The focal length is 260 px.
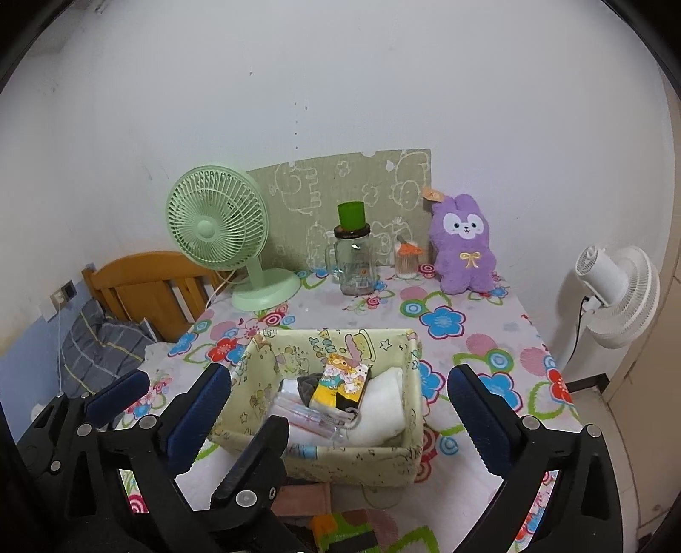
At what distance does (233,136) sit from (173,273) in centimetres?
47.5

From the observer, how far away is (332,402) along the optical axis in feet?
0.82

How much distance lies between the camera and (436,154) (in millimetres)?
495

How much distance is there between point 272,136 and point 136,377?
0.58m

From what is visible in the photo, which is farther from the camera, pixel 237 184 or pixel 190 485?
pixel 237 184

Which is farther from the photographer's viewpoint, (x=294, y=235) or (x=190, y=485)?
(x=294, y=235)

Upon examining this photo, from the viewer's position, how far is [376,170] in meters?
0.54

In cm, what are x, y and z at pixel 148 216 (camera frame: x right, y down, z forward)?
(-62.2, -24.6, 67.1)

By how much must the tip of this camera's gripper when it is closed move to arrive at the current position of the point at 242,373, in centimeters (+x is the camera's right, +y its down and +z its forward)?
(-10.8, 5.6, 14.2)

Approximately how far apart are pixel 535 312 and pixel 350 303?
606 millimetres

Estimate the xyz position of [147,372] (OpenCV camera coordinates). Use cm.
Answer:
(-49.5, 20.9, 52.3)

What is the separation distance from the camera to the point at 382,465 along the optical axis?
175mm

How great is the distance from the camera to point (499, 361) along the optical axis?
329mm

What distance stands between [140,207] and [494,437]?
983mm

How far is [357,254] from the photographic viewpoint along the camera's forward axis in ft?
1.63

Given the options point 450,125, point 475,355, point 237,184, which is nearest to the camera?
point 475,355

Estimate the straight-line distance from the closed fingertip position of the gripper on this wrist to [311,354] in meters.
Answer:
0.20

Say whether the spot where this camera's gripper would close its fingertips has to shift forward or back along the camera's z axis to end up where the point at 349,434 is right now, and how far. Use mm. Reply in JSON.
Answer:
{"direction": "forward", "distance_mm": 115}

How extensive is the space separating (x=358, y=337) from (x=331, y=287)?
0.994 feet

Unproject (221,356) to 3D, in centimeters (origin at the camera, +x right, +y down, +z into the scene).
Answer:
(-21.2, 11.8, 43.5)

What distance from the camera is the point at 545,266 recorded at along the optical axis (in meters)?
0.57

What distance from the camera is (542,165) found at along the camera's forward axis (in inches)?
17.35

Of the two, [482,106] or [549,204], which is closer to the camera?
[482,106]

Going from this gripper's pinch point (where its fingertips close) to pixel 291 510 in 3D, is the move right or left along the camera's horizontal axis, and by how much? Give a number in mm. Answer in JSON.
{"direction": "left", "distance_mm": 49}

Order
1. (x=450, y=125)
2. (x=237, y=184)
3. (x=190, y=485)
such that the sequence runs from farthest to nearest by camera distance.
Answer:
1. (x=450, y=125)
2. (x=237, y=184)
3. (x=190, y=485)

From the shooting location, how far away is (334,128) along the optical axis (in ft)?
1.64

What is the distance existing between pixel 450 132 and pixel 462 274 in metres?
0.32
